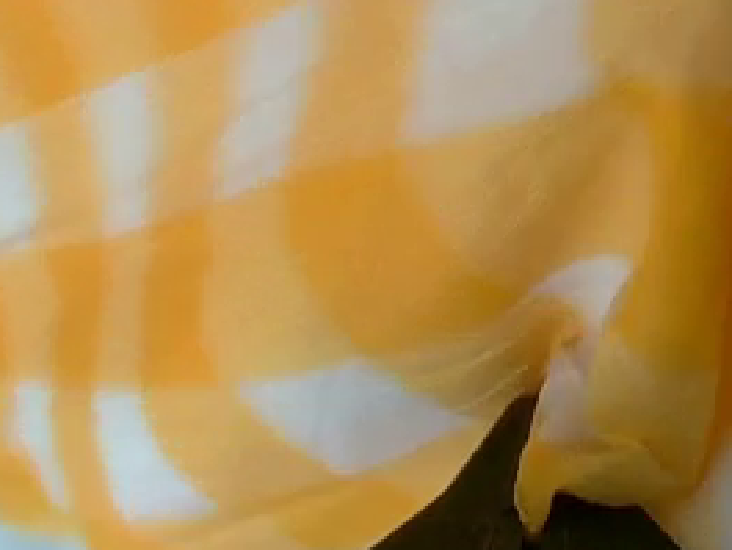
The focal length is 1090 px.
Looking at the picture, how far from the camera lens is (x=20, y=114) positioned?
0.243 metres

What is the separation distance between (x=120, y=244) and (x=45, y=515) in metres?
0.102

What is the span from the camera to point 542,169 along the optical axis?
0.463 ft

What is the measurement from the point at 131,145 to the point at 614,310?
122mm

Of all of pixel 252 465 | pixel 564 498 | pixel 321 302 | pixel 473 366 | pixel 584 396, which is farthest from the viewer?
pixel 252 465

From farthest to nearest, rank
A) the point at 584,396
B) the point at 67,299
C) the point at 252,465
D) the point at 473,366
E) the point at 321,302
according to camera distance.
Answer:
the point at 67,299, the point at 252,465, the point at 321,302, the point at 473,366, the point at 584,396

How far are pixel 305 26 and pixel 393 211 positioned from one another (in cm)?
3.1

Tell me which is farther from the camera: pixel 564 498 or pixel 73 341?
pixel 73 341

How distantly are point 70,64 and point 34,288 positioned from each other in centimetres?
6.8

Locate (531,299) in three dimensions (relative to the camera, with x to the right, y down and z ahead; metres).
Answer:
(0.023, 0.003, 0.149)

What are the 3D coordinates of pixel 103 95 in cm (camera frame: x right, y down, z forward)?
(-4.8, -3.4, 21.8)

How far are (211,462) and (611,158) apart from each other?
128mm

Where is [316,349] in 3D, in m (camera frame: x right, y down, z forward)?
(-0.008, 0.013, 0.192)

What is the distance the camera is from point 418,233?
0.163 metres

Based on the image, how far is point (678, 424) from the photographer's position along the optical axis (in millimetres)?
116

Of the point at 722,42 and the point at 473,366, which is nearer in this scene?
the point at 722,42

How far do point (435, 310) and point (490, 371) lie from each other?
0.50 inches

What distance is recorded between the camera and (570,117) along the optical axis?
135 millimetres

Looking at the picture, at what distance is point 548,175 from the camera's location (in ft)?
0.461

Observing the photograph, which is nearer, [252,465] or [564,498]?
[564,498]

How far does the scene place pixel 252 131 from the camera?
0.189 meters

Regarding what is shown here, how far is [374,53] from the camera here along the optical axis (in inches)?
6.34

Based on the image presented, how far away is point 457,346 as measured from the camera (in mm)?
164
